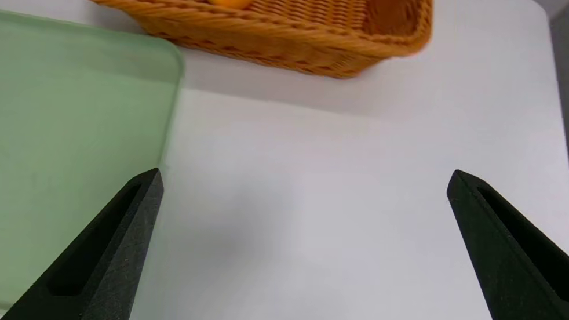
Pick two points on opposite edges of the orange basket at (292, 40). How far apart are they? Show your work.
Real size ~ 26.2 cm
Edges: (148, 33), (431, 33)
Size in the image = 431 - 148 = 283 px
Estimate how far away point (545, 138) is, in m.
0.402
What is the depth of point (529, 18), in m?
0.459
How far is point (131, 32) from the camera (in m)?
0.386
